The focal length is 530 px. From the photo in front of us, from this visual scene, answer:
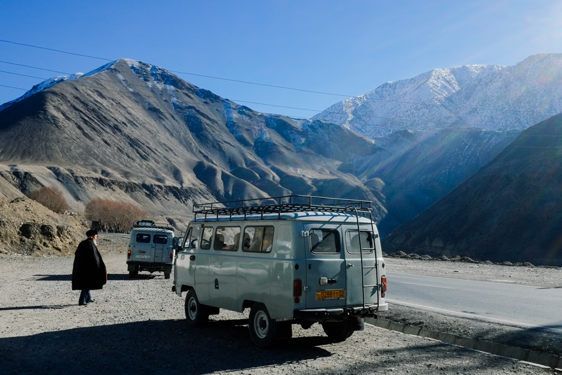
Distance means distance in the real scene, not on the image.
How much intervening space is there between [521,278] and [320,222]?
668 inches

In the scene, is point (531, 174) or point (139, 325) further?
point (531, 174)

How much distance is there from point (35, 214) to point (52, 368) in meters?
44.6

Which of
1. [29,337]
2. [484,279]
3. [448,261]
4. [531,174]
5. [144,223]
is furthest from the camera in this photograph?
[531,174]

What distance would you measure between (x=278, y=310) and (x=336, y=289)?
3.22ft

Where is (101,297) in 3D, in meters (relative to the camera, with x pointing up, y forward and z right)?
(-3.16, 15.14, -5.13)

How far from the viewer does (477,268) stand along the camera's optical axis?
2851cm

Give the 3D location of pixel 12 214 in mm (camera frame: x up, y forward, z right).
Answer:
(-2294, 44555, -22447)

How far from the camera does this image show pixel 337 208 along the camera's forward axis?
9281 millimetres

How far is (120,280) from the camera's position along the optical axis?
20948 mm

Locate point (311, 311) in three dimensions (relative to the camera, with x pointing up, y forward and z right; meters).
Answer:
(-1.91, 8.10, 0.47)

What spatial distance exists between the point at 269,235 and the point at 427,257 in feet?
107

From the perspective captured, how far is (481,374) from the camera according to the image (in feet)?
23.4

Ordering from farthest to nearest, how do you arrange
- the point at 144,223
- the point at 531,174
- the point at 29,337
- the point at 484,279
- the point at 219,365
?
1. the point at 531,174
2. the point at 144,223
3. the point at 484,279
4. the point at 29,337
5. the point at 219,365

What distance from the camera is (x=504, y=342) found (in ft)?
29.2

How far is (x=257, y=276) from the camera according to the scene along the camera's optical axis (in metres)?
8.82

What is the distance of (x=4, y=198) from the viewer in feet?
160

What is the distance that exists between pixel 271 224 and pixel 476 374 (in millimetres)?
3780

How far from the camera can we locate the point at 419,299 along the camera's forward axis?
579 inches

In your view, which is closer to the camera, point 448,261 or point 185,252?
point 185,252

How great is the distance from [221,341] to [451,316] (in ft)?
17.3

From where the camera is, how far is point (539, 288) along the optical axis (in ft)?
58.6

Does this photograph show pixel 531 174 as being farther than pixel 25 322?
Yes
